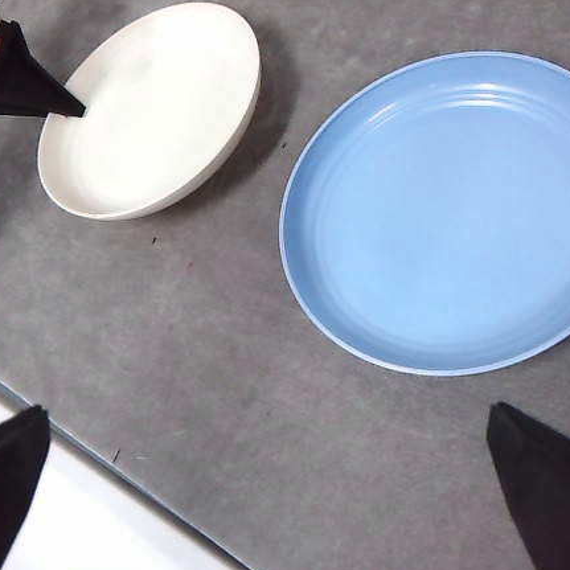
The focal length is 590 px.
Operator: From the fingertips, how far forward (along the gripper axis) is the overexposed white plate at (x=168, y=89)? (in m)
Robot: 0.411 m from the fingertips.
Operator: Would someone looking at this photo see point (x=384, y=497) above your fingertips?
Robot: No.
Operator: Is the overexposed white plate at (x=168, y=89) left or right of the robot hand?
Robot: Left, no doubt.
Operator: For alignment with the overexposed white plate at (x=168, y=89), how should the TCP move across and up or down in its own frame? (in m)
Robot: Shift 0.082 m left and 0.041 m up.
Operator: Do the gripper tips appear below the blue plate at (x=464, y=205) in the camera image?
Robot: Yes.
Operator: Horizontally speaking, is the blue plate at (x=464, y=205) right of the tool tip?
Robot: Yes.
